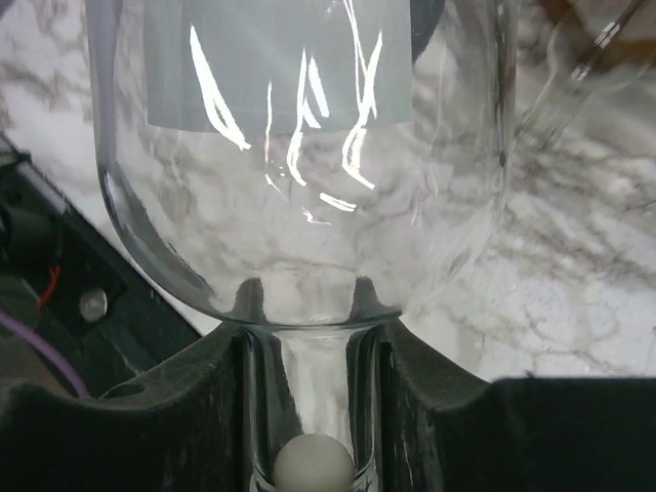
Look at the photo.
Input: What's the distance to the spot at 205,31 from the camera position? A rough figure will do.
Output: 77 millimeters
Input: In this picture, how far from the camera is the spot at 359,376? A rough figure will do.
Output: 107 millimeters
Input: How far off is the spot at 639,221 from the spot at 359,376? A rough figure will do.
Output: 334 millimeters
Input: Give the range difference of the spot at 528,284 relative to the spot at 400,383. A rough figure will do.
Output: 272 millimeters
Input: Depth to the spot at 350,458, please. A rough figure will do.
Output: 105 millimeters
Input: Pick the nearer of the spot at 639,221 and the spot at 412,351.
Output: the spot at 412,351
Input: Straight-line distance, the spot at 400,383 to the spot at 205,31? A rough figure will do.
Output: 70 millimeters
